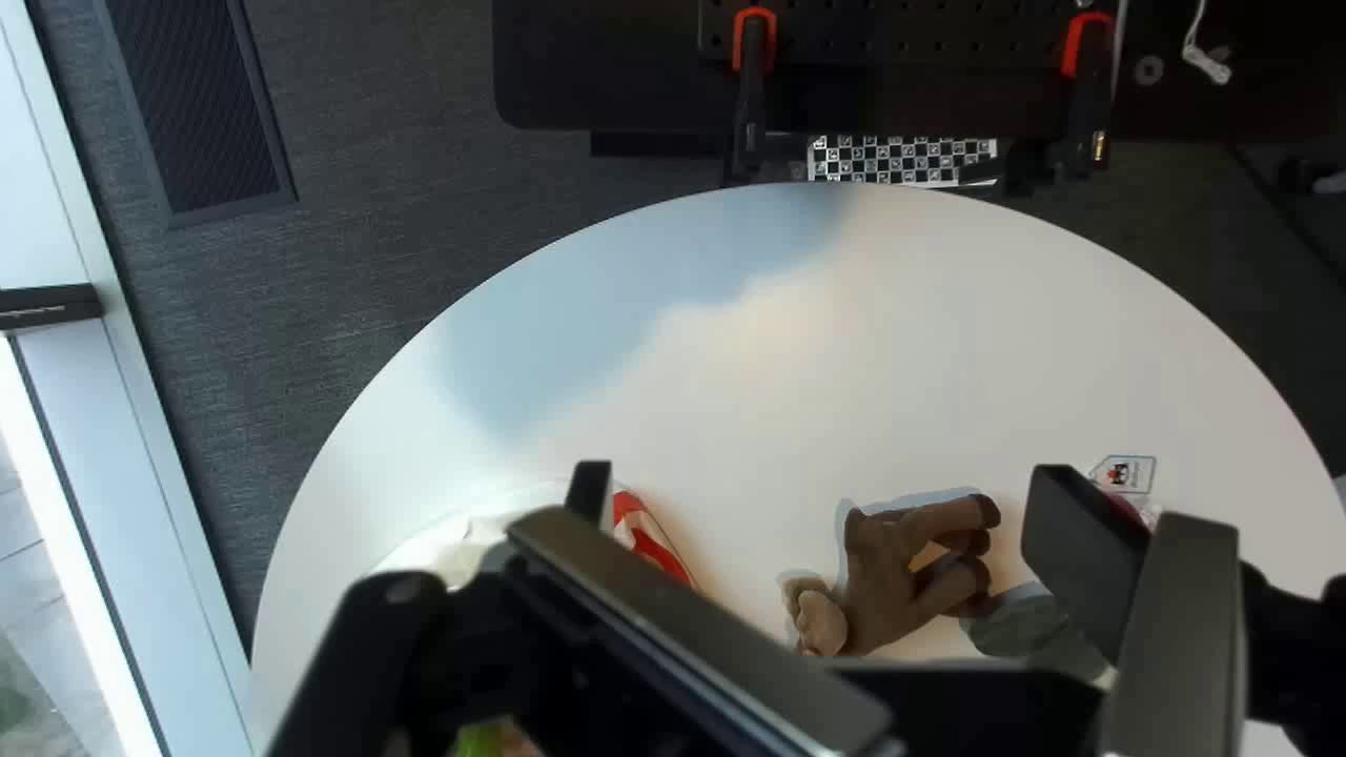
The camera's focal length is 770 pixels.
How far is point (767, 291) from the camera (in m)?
0.609
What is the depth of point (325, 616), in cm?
68.0
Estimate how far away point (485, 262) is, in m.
1.350
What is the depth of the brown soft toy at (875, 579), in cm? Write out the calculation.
Physical span ≈ 15.7 cm
Endpoints: (783, 590), (985, 566)
Span in the image = √((985 − 783)² + (590 − 566)²) = 203 px
Depth = focal length × physical span / span in the image = 770 × 15.7 / 203 = 59.6 cm
